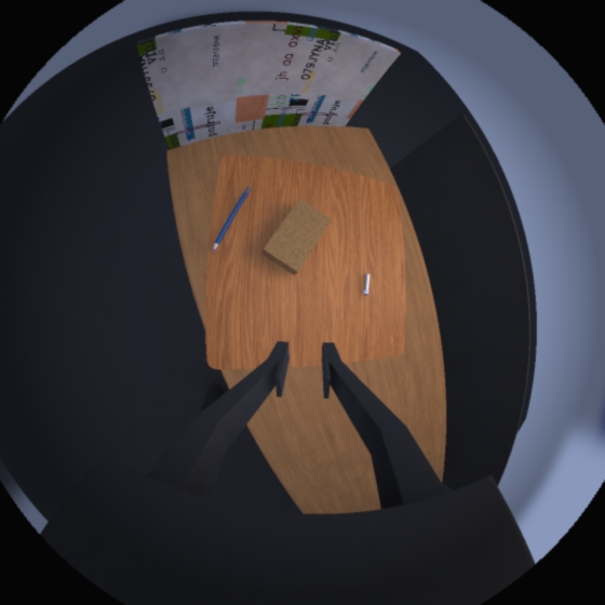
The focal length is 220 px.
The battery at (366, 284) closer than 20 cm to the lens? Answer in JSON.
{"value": false}
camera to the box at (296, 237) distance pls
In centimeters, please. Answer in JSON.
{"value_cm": 36.6}
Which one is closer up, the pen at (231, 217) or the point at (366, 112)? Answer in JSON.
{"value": "pen at (231, 217)"}
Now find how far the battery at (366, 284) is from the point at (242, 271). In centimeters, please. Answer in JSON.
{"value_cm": 24.4}
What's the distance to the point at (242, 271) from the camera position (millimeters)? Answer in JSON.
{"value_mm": 374}
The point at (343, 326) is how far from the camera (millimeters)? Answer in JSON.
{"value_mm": 426}
